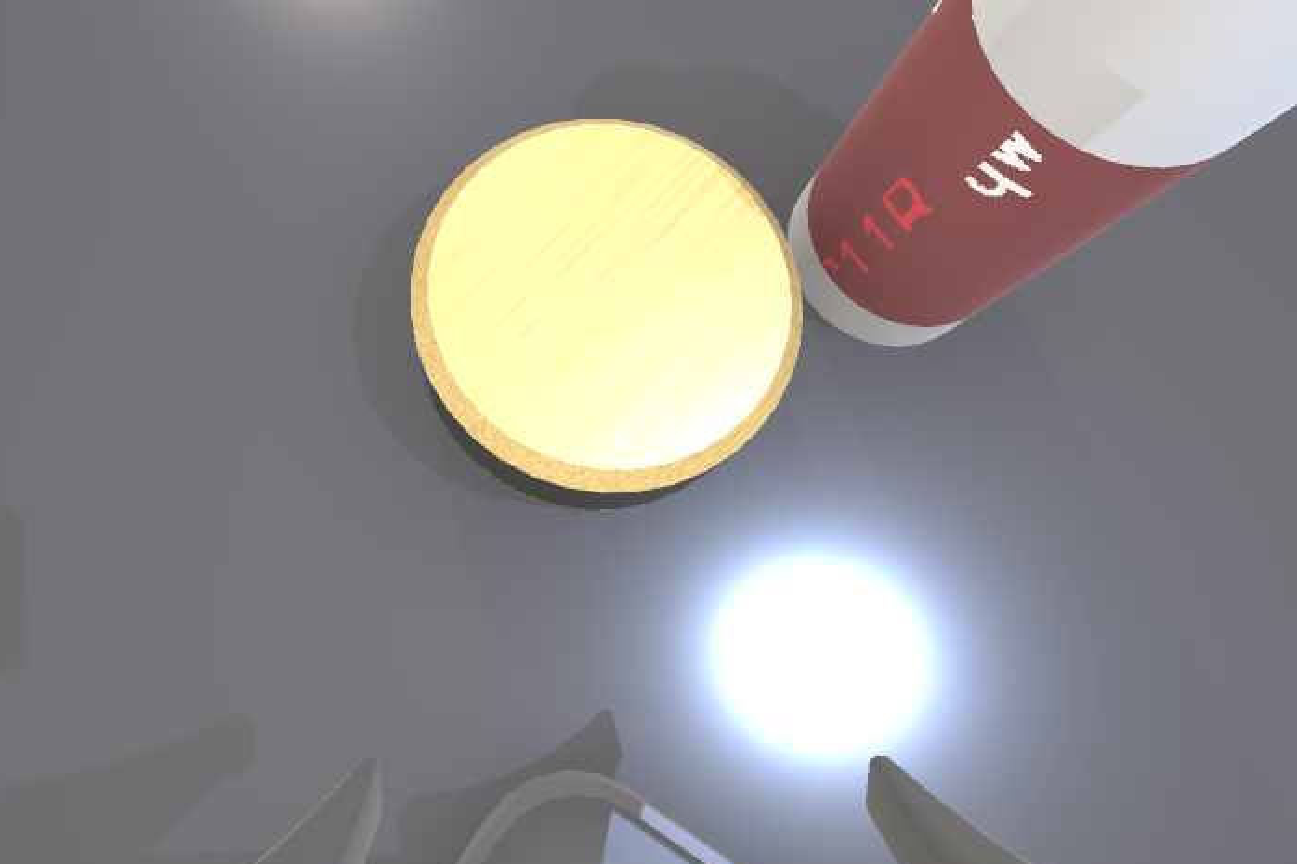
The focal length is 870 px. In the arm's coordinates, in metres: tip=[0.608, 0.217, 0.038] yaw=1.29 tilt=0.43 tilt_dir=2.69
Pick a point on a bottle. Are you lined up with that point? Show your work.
Bottle: pixel (1037, 142)
Spot straight below the gripper: (580, 733)
Error right in the picture ~ 0.065 m
Error up in the picture ~ 0.100 m
Picture right, in the arm's axes = (cos(yaw), sin(yaw)) = (cos(1.29), sin(1.29)) = (0.277, 0.961)
Picture up, in the arm's axes = (-sin(yaw), cos(yaw)) = (-0.961, 0.277)
Move = error right * picture right + error up * picture up = 0.065 * (0.277, 0.961) + 0.100 * (-0.961, 0.277) = (-0.078, 0.090) m
Target = tip + move = (0.608, 0.217) + (-0.078, 0.090) = (0.530, 0.307) m
Length of the move = sqrt((-0.078)**2 + 0.090**2) = 0.119 m
Lined up (within 0.02 m)? 0.119 >= 0.02, so no
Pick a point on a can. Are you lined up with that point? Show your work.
Can: pixel (602, 313)
Spot straight below the gripper: (580, 733)
Error right in the picture ~ 0.001 m
Error up in the picture ~ 0.088 m
Picture right, in the arm's axes = (cos(yaw), sin(yaw)) = (cos(1.29), sin(1.29)) = (0.277, 0.961)
Picture up, in the arm's axes = (-sin(yaw), cos(yaw)) = (-0.961, 0.277)
Move = error right * picture right + error up * picture up = 0.001 * (0.277, 0.961) + 0.088 * (-0.961, 0.277) = (-0.084, 0.025) m
Target = tip + move = (0.608, 0.217) + (-0.084, 0.025) = (0.524, 0.242) m
Length of the move = sqrt((-0.084)**2 + 0.025**2) = 0.088 m
Lined up (within 0.02 m)? 0.088 >= 0.02, so no
